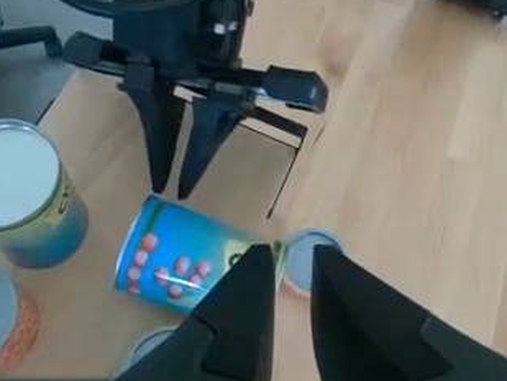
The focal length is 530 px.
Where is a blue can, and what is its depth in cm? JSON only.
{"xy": [184, 247], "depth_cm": 32.9}
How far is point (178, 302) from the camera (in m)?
0.327
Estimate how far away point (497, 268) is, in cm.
56.9
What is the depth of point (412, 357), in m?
0.061
